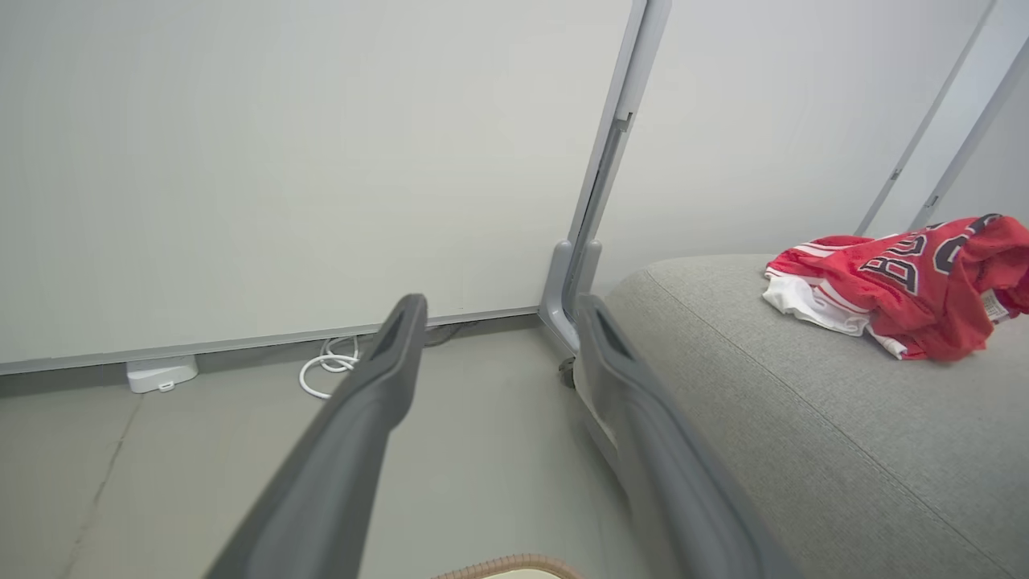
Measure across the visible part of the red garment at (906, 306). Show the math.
Actual size ≈ 12.9 cm
Edge pixels: (896, 234), (914, 358)
Apparent size = √((914 - 896)² + (358 - 234)²) = 125 px
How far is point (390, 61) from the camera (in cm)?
51.6
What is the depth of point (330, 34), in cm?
47.3
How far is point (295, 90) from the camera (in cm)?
48.9
